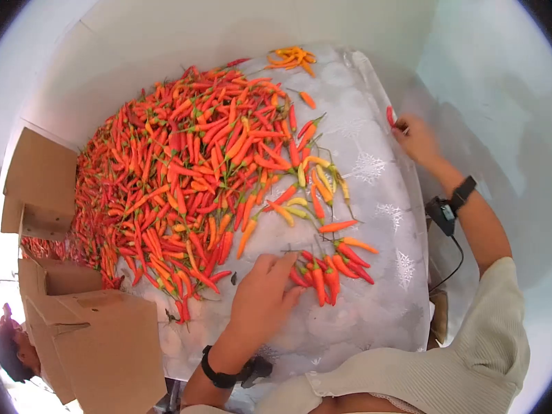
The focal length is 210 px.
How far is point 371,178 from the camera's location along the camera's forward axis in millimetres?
312

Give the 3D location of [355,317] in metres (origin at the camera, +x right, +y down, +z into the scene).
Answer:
(0.123, 0.170, 0.280)

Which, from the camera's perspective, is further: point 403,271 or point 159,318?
point 159,318

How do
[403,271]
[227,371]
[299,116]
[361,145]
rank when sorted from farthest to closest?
[299,116] > [361,145] > [403,271] > [227,371]

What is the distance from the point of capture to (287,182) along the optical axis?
34.4 centimetres

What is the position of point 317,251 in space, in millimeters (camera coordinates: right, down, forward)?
(62, 66, 309)

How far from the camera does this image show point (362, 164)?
32.1 cm

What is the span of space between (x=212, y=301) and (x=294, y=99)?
15.84 inches

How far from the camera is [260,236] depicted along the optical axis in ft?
1.10

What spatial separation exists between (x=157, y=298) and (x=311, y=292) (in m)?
0.30

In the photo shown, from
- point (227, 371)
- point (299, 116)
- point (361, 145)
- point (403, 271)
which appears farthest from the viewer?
point (299, 116)

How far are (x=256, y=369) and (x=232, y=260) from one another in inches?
7.45

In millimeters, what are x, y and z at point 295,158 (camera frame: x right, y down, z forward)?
(31, -78, 338)

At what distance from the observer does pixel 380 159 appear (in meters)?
0.32

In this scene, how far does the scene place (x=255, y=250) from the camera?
336mm

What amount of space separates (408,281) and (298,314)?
0.596 feet

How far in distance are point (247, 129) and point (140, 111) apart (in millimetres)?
267

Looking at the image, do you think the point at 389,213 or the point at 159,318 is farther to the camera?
the point at 159,318

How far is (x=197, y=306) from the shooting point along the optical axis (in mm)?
335

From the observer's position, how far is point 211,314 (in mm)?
328

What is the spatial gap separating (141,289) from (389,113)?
63.4cm

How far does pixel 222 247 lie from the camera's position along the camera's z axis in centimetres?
33.8

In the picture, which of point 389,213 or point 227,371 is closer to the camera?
point 227,371
